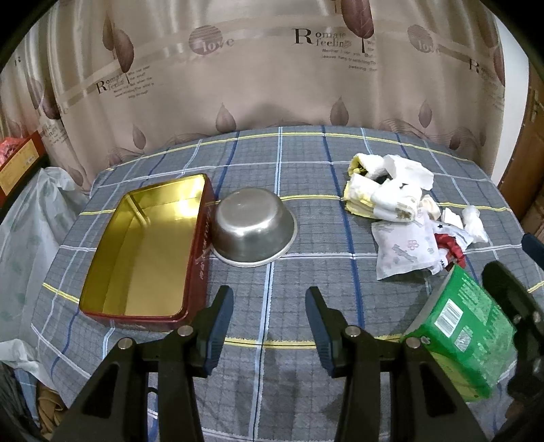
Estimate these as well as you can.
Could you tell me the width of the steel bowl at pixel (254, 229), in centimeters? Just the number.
11.3
